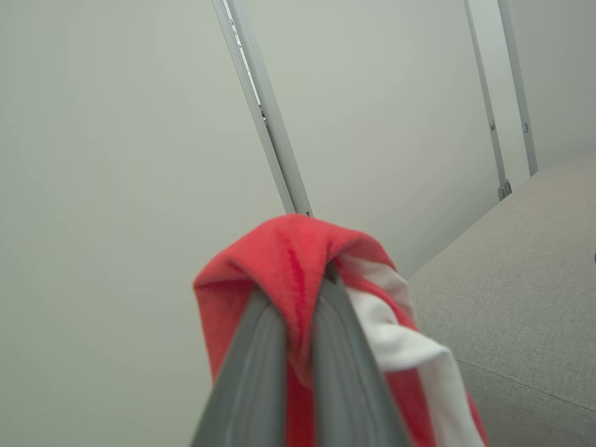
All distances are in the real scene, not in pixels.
distance between point [247, 174] and point [169, 35]: 12.4 inches
point [472, 264] distance to camera: 22.6 inches
farther from lens, point [169, 35] or point [566, 375]: Point [169, 35]
nearer item, point [301, 299] vs point [404, 169]: Point [301, 299]
point [247, 174] depth value: 27.9 inches
